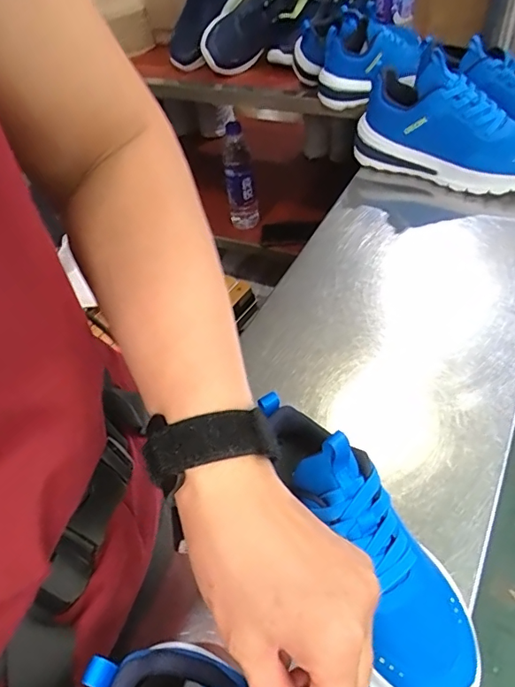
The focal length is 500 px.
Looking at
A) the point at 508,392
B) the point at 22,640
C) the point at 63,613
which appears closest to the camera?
the point at 22,640

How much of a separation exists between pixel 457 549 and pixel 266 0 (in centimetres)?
92.5

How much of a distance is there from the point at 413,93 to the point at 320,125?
1.880ft

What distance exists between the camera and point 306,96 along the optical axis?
0.83 m

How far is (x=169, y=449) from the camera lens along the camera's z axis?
0.21 meters

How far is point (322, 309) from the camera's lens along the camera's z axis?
53.8 centimetres

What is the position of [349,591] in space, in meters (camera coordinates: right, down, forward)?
(0.036, 0.097, 0.187)

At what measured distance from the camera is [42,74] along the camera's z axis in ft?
0.76

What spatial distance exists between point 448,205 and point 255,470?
0.59 m

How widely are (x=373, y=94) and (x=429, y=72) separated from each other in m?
0.07

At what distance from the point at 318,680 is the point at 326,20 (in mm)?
1013

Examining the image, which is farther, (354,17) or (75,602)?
(354,17)

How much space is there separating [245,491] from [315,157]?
3.914ft

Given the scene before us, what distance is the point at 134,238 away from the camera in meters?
0.25

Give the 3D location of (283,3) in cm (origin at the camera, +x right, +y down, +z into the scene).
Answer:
(4.5, -57.8, 87.4)

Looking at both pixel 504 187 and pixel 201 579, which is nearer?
pixel 201 579

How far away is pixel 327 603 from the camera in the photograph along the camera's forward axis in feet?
0.60

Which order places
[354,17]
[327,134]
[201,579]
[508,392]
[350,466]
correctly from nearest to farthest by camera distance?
[201,579]
[350,466]
[508,392]
[354,17]
[327,134]

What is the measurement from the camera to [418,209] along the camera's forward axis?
712mm

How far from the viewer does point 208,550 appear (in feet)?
0.66

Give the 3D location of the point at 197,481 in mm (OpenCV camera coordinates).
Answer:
(-25, 59, 208)

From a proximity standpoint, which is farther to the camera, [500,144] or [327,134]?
[327,134]

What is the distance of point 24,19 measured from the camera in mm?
220
